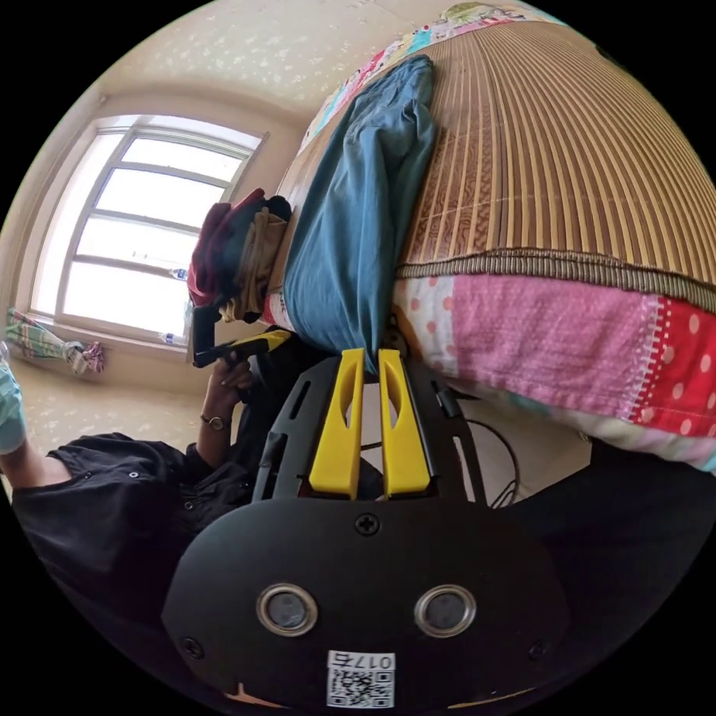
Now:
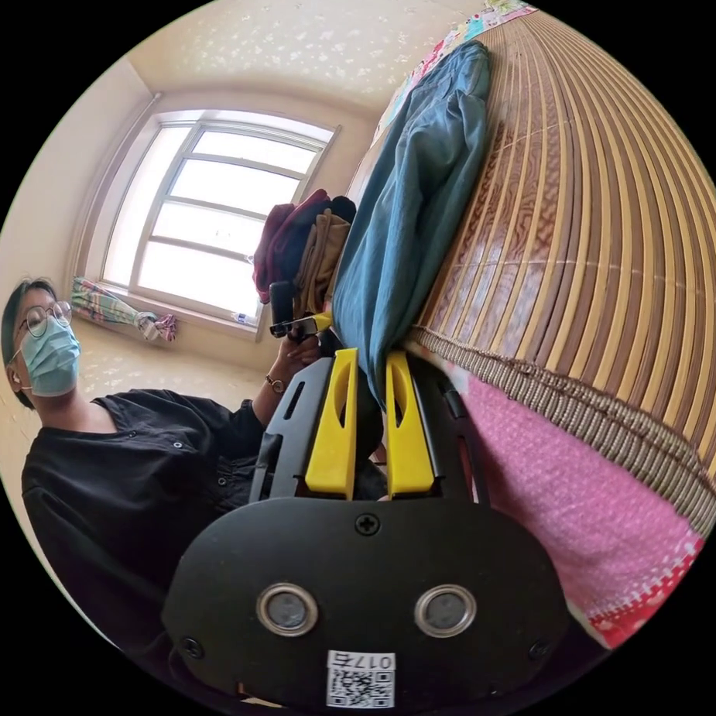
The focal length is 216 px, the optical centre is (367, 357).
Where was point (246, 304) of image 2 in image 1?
[174, 321]
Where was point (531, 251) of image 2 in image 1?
[478, 198]
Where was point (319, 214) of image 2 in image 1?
[257, 212]
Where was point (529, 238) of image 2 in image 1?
[476, 192]
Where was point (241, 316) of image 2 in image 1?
[169, 337]
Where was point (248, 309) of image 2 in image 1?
[175, 328]
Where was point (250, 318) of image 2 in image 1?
[178, 338]
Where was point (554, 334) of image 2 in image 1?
[505, 233]
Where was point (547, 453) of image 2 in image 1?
[527, 294]
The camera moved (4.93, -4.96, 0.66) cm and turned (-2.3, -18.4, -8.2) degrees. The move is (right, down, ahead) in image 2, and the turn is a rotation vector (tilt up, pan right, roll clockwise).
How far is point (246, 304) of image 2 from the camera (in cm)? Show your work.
In image 1: (174, 321)
Lens distortion: too large to triangulate
Estimated depth: about 156.3 cm
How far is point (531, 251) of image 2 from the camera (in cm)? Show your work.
In image 1: (478, 198)
Lens distortion: too large to triangulate
Estimated depth: about 6.5 cm
